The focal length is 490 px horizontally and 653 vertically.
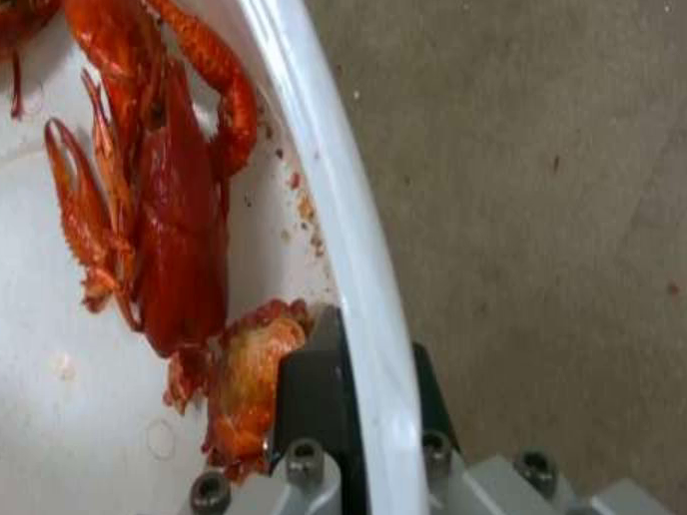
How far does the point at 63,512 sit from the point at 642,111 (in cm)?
71.0

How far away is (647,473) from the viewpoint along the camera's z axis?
2.242ft

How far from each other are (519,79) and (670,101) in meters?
0.176

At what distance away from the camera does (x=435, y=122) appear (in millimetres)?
720

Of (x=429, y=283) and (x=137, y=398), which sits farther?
(x=429, y=283)

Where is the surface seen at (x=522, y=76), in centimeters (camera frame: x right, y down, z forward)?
(24.0, -18.1, 68.4)

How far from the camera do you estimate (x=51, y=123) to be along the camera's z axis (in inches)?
6.33

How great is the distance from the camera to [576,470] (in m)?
0.704

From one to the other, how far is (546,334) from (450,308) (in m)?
0.132

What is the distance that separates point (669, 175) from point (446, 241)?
27.7 cm

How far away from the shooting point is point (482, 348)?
0.726 metres

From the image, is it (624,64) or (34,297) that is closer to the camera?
(34,297)

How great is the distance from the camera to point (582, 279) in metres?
0.682

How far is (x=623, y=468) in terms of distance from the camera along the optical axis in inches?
27.13

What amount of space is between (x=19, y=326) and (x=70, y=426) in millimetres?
34

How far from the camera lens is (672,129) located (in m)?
0.642

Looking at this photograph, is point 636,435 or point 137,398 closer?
point 137,398

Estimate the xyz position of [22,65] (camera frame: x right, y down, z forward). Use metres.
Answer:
(-0.109, -0.049, 0.159)

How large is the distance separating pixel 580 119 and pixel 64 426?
672mm

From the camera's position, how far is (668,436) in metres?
0.671

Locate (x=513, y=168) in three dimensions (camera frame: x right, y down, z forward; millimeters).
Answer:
(233, -91, 695)
